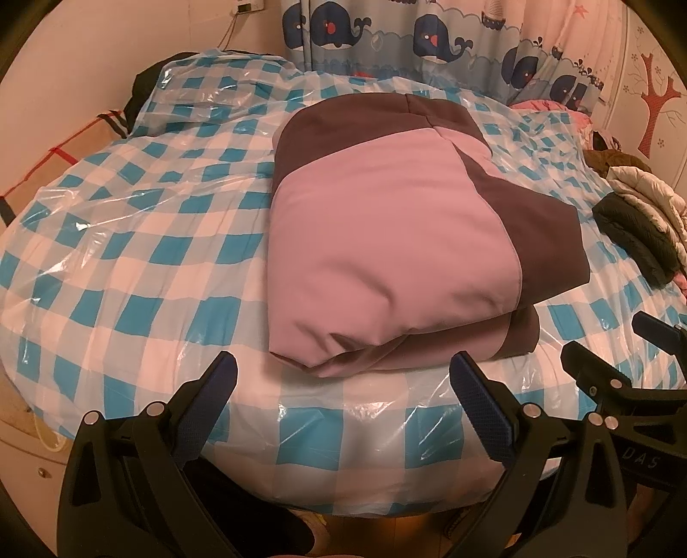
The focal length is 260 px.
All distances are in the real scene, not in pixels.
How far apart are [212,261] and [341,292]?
0.232m

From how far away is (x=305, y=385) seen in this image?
0.751ft

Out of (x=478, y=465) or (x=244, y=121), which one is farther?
(x=244, y=121)

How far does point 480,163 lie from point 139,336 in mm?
409

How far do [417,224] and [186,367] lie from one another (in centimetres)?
25.2

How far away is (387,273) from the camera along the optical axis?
16.0cm

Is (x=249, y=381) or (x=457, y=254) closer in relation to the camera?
(x=457, y=254)

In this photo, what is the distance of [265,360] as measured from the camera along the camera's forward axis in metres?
0.241

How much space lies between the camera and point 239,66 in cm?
59.0

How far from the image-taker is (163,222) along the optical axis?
1.216 ft

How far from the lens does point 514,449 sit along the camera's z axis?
5.1 cm

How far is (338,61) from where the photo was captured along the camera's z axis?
34.29 inches

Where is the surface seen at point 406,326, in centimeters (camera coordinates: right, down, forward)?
(4.0, 2.9, 15.5)

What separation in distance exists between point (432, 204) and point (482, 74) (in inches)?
49.12

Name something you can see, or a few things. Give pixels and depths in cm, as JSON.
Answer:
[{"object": "blue-and-white checked plastic sheet", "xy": [128, 240], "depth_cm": 33.1}, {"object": "padded pink-and-maroon jacket", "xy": [399, 240], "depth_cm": 16.8}]

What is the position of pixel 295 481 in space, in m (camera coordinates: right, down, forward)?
(-0.040, 0.175, 0.179)

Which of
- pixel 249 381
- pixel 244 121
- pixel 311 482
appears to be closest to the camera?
pixel 311 482

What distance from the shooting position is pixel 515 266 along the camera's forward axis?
0.149 metres
